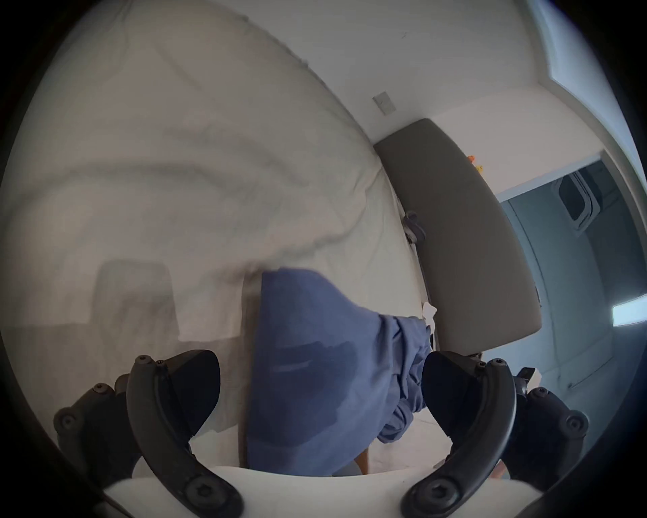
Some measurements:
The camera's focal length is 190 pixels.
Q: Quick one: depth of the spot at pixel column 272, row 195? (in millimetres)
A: 175 mm.
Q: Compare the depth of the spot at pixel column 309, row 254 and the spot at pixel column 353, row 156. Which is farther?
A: The spot at pixel column 353, row 156.
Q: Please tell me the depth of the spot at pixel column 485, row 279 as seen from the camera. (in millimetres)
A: 611 mm.
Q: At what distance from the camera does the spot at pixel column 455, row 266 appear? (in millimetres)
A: 714 mm.
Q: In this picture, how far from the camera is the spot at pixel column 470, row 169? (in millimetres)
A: 752 mm.
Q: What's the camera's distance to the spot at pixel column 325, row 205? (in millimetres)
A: 255 mm.
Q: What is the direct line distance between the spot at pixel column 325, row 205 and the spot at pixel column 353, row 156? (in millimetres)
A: 360 mm.
